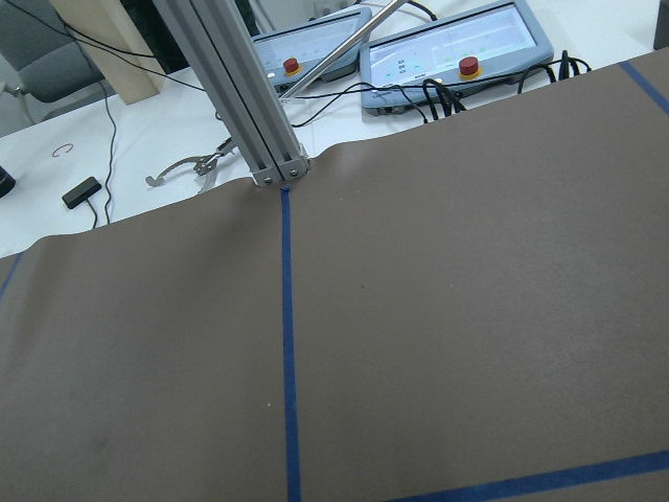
The spot at pixel 464,419 sits 13.2 inches from the camera.
From the viewpoint of this photo, the spot at pixel 277,463 is 14.1 inches away.
In camera coordinates, the spot at pixel 218,100 has a depth of 19.4 inches.
